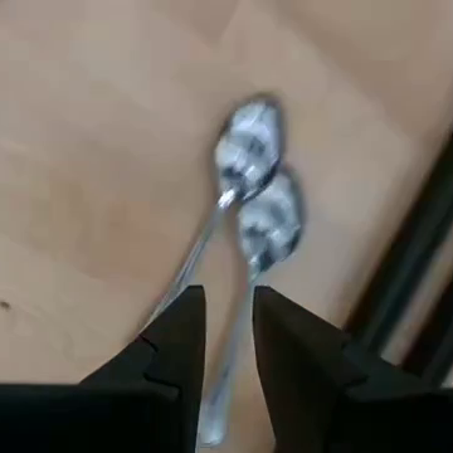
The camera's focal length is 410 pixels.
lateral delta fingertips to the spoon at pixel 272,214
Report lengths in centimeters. 3.5 cm to the right
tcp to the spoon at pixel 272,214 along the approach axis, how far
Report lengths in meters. 0.126 m
